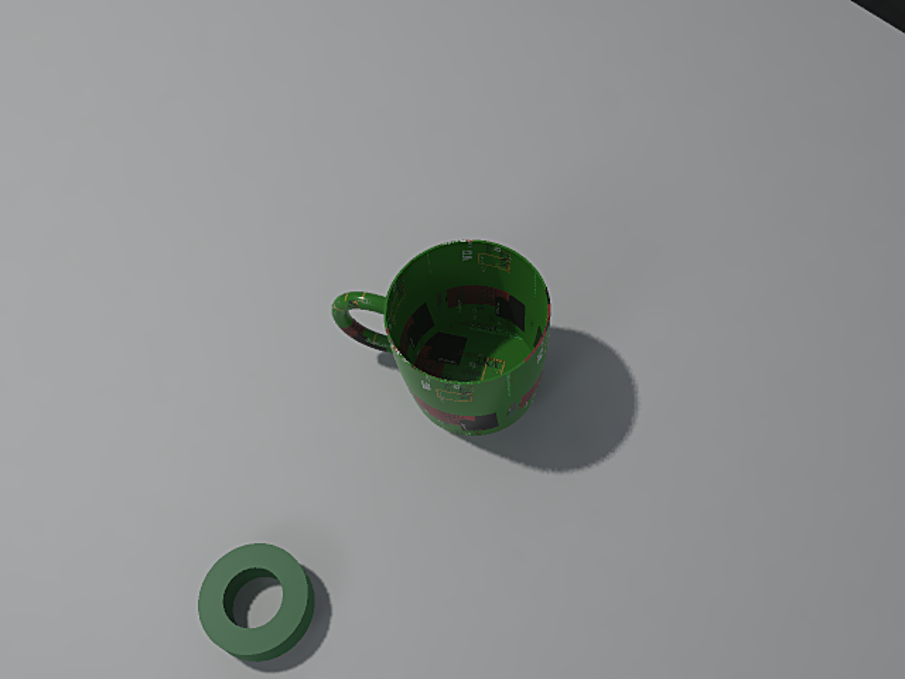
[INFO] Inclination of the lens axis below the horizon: 61°
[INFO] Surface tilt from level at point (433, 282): 87°
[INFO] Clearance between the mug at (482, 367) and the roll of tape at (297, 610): 10.9 cm
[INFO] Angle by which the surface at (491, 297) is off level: 85°
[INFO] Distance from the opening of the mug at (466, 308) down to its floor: 7.9 cm
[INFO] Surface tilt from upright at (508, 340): 89°
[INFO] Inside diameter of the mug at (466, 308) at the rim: 8.6 cm
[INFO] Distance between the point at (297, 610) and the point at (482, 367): 17.8 cm
